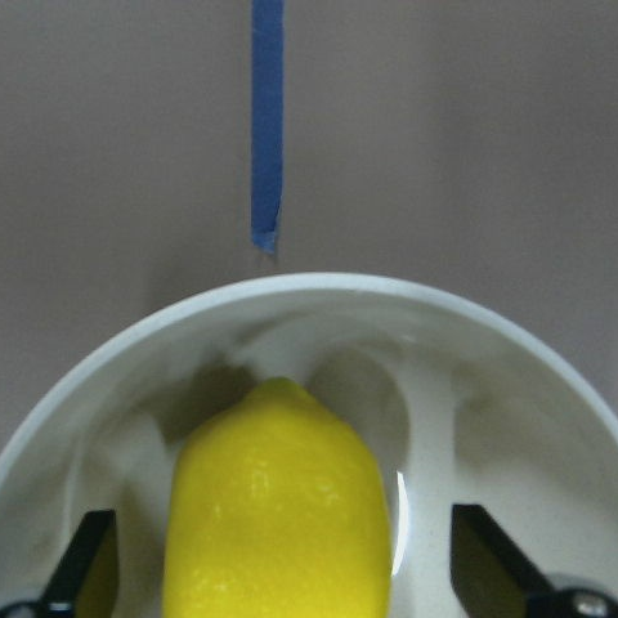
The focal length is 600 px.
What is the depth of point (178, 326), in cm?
12.6
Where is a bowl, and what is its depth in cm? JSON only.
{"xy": [469, 411], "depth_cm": 16.8}
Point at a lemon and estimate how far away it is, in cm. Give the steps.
Pixel: (280, 531)
Endpoints: (171, 498), (383, 498)
Apparent size = 383 − 171 = 212 px
Real size ≈ 5.1 cm
Distance from the camera = focal length × real size / apparent size = 600 × 5.1 / 212 = 14.4 cm
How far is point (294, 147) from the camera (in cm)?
18.8
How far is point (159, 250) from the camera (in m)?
0.19
